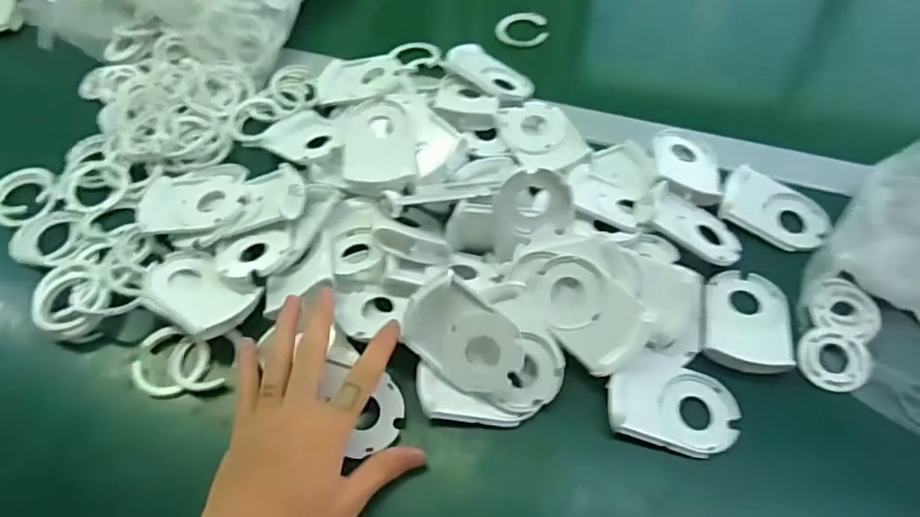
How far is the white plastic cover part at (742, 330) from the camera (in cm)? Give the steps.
Opposite edges: (750, 273), (750, 373)
Real size ≈ 7.2 cm
Size in the image = 373 − 273 = 100 px
Focal length ≈ 620 px
Depth = focal length × real size ÷ size in the image = 620 × 7.2 ÷ 100 = 44.6 cm
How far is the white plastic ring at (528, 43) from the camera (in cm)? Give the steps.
Opposite edges: (494, 33), (548, 30)
Real size ≈ 5.8 cm
Size in the image = √((548 − 494)² + (33 − 30)²) = 54 px
Depth = focal length × real size ÷ size in the image = 620 × 5.8 ÷ 54 = 66.6 cm
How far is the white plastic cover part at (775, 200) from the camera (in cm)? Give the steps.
Opposite edges: (723, 186), (824, 238)
Real size ≈ 9.2 cm
Size in the image = √((824 − 723)² + (238 − 186)²) = 114 px
Depth = focal length × real size ÷ size in the image = 620 × 9.2 ÷ 114 = 50.0 cm
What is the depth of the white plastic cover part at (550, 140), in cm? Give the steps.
Opposite edges: (511, 107), (562, 171)
Real size ≈ 7.1 cm
Size in the image = √((562 − 511)² + (171 − 107)²) = 82 px
Depth = focal length × real size ÷ size in the image = 620 × 7.1 ÷ 82 = 53.7 cm
